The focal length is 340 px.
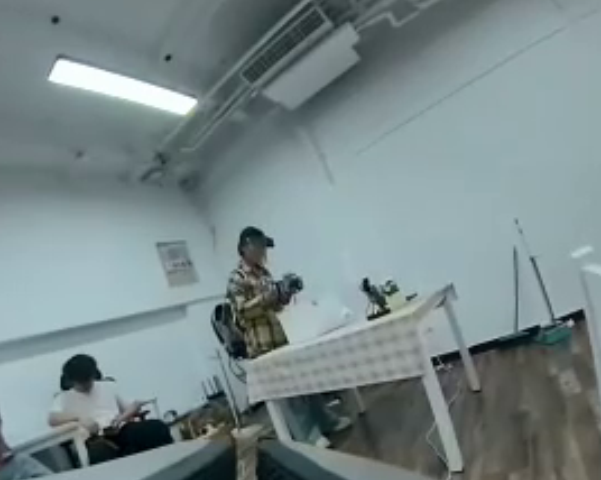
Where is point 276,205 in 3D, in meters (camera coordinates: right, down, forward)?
(-0.266, -0.403, 3.864)

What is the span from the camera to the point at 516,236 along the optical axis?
265.2cm

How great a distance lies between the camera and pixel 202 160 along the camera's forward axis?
4306mm

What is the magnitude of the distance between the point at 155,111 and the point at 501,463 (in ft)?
12.75

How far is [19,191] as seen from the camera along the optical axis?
246.0cm

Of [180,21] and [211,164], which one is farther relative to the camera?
[211,164]

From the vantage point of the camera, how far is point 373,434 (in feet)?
6.62

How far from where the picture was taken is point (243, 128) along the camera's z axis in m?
4.04

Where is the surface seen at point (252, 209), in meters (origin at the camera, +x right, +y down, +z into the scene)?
(-0.580, -0.373, 4.053)

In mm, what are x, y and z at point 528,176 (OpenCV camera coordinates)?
(1893, -546, 2581)

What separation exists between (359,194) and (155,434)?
2744 mm

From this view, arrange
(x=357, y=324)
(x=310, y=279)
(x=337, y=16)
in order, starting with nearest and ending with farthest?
1. (x=357, y=324)
2. (x=337, y=16)
3. (x=310, y=279)

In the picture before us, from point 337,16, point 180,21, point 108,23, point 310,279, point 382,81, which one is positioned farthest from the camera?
point 310,279

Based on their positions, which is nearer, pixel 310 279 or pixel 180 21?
pixel 180 21

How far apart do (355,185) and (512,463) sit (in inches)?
106.20

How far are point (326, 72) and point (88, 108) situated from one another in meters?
2.29

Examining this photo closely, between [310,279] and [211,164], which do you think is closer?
[310,279]

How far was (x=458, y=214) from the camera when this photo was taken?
290.0 cm

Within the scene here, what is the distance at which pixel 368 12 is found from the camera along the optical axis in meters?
2.61

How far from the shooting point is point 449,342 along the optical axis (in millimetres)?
2942

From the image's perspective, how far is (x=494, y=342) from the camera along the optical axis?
2731 mm

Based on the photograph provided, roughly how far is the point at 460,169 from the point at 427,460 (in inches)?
92.12

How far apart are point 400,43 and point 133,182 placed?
3236 mm
